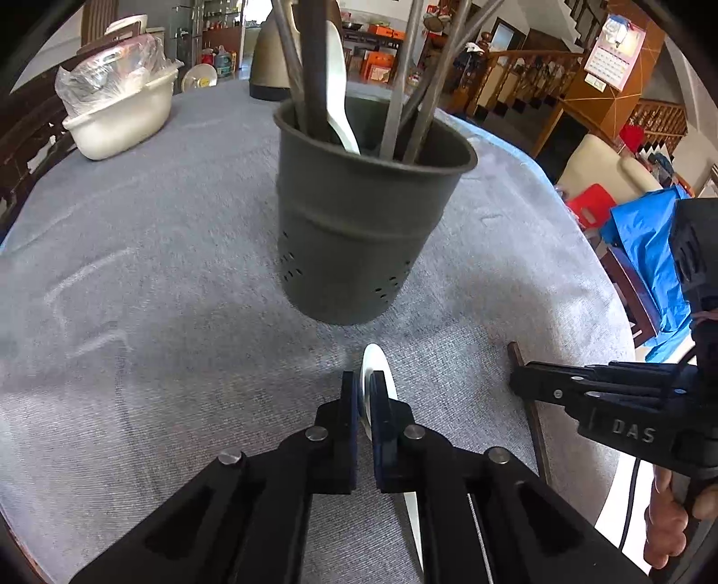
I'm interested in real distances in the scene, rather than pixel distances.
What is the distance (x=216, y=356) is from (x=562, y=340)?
0.259 m

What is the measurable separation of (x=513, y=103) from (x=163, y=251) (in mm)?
3704

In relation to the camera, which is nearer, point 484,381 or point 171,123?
point 484,381

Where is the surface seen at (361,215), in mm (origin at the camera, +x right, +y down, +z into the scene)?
(1, -31, 89)

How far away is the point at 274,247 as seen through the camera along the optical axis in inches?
6.91

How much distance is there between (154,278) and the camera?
0.144 meters

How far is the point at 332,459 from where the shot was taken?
71 mm

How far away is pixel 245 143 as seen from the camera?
0.245 meters

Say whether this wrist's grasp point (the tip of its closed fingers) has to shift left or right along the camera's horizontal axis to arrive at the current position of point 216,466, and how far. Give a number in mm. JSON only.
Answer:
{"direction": "left", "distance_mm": 38}

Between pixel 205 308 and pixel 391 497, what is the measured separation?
0.144 m

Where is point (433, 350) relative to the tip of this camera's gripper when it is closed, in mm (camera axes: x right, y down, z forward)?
(45, -8, 29)

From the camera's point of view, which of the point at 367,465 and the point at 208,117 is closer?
the point at 367,465

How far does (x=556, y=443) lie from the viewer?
0.139 meters

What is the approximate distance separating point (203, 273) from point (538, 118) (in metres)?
3.548

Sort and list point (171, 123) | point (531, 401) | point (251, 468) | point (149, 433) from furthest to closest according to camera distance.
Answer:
1. point (171, 123)
2. point (531, 401)
3. point (149, 433)
4. point (251, 468)

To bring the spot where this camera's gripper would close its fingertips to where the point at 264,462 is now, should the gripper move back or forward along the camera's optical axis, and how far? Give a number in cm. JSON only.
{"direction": "back", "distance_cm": 6.5}

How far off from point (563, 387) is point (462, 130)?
48.5 cm

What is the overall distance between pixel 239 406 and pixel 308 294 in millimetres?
67

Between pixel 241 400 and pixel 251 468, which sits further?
pixel 241 400

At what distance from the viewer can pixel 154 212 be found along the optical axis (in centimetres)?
17.2

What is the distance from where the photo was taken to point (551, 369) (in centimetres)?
13.1

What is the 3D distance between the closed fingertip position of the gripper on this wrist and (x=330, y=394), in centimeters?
1.8

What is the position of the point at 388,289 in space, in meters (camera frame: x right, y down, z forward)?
(0.014, -0.009, 0.136)

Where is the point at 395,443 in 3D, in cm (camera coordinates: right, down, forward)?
(1.1, 4.2, 7.7)

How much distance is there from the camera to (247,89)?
364mm

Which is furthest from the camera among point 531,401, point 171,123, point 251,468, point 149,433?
point 171,123

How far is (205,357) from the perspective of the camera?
12.9 cm
